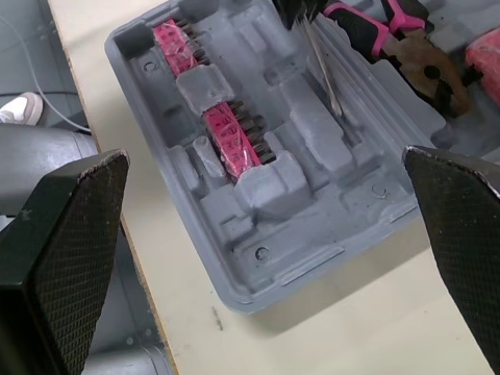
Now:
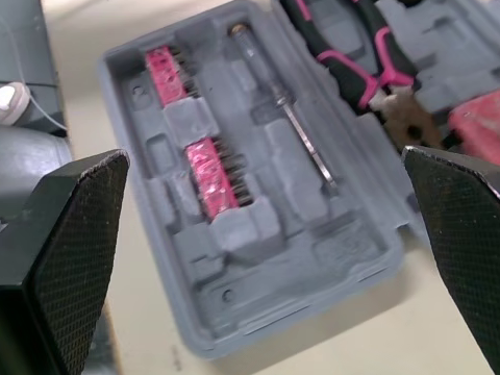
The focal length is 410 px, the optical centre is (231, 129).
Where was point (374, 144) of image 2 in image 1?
[392, 88]
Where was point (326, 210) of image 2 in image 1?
[351, 158]
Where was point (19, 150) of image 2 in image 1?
[40, 148]
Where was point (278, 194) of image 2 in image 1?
[300, 148]
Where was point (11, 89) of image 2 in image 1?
[24, 99]
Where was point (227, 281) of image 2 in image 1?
[259, 239]
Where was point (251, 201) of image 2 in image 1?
[274, 158]
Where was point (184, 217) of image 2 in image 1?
[209, 180]
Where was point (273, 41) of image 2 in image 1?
hidden
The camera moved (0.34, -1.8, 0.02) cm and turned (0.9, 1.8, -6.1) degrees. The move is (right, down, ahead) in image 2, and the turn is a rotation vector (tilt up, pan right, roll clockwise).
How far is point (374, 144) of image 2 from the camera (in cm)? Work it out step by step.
Same point in image 1: (392, 88)
Lens distortion: small
Corrected for the turn = (392, 88) rotated by (-0.9, -1.8, 6.1) degrees = (380, 111)
Parallax in y = 111 − 144 = -33 px
Pixels from centre = 111 − 129 = -18 px
Depth = (focal length × move down − pixels from centre × move ahead) / parallax = (410 × (-1.8) − (-18) × 0.02) / (-33) = (-738 − (-0.36)) / (-33) = -737.64 / (-33) = 22.4 cm
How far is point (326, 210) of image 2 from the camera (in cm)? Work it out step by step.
Same point in image 1: (351, 158)
Lens distortion: small
Corrected for the turn = (351, 158) rotated by (-0.9, -1.8, 6.1) degrees = (333, 176)
Parallax in y = 176 − 210 = -34 px
Pixels from centre = 176 − 129 = 47 px
Depth = (focal length × move down − pixels from centre × move ahead) / parallax = (410 × (-1.8) − 47 × 0.02) / (-34) = (-738 − 0.94) / (-34) = -738.94 / (-34) = 21.7 cm
